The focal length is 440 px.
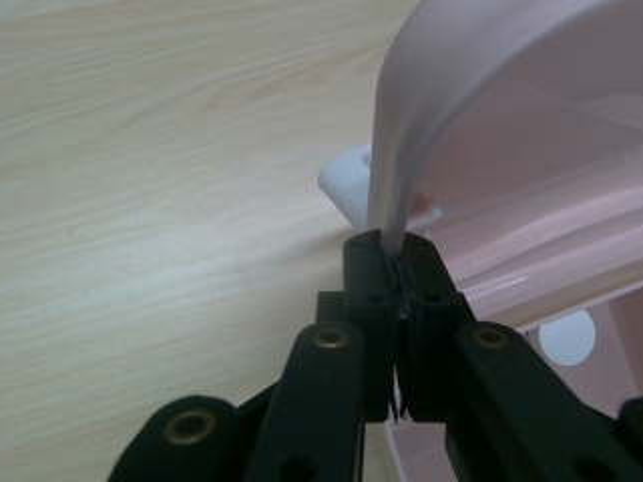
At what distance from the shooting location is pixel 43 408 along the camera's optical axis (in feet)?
0.968

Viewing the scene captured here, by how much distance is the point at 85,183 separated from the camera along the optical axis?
0.309m

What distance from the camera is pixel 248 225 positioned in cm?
31.6

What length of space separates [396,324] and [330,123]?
265 millimetres

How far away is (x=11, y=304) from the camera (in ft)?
0.979

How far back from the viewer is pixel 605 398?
324 millimetres

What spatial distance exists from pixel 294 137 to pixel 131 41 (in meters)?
0.135

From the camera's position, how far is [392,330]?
8.2cm

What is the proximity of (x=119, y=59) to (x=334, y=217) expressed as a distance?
191mm

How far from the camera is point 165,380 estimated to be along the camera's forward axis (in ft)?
0.994

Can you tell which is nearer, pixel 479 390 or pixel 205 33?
pixel 479 390

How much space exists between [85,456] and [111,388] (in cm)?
4.7

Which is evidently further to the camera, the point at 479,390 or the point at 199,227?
the point at 199,227

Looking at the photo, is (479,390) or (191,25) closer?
(479,390)

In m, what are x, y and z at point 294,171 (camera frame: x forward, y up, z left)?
(0.322, 0.051, 0.019)

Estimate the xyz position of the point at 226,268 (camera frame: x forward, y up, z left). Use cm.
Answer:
(31.2, -1.9, 6.7)

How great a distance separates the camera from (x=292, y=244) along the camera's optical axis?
318 millimetres

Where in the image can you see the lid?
[523, 91]
